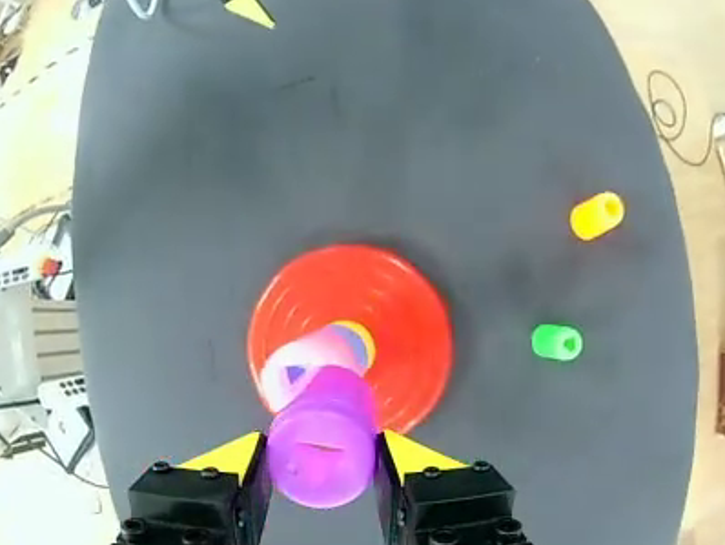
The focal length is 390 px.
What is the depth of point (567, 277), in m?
0.290
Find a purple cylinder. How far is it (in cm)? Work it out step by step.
Position in the image: (323, 436)
Opposite edges: (268, 437), (374, 437)
Size in pixels = 374 − 268 = 106 px
Actual size ≈ 3.0 cm
Depth = focal length × actual size ÷ size in pixels = 390 × 3.0 ÷ 106 = 11.0 cm
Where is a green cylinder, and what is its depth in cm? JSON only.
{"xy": [552, 341], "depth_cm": 26.2}
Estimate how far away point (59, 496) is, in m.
1.393
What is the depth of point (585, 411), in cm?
28.2
